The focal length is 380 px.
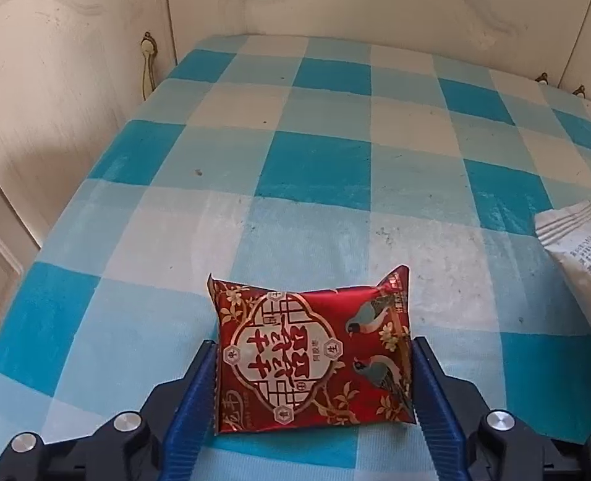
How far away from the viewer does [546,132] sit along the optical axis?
238 mm

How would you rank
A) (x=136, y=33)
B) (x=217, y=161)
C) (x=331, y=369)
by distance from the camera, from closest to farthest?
(x=331, y=369) < (x=217, y=161) < (x=136, y=33)

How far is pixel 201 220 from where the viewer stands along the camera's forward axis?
0.169 metres

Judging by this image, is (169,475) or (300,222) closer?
(169,475)

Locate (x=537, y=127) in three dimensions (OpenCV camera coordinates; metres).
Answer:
(0.185, -0.089, 0.240)

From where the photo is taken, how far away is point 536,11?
251 mm

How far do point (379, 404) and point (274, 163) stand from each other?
0.132m

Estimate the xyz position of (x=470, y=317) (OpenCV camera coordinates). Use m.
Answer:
(0.071, 0.031, 0.139)

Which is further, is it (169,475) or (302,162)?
(302,162)

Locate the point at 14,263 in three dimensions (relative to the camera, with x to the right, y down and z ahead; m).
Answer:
(-0.562, 0.041, 0.603)

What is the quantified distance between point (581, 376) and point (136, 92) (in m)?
0.459

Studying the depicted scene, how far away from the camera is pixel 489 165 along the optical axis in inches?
8.03

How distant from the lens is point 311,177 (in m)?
0.190

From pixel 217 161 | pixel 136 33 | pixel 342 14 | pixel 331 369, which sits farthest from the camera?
pixel 136 33

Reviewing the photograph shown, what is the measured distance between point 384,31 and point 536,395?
1.037ft

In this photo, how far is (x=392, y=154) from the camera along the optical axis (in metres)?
0.204

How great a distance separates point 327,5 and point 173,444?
13.42 inches

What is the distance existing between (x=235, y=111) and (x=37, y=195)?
51.7 centimetres

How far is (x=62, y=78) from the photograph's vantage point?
364 millimetres

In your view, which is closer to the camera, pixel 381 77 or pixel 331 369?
pixel 331 369

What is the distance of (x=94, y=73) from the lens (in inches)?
14.21

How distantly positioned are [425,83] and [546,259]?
17.1 centimetres

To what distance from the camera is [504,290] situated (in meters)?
0.148
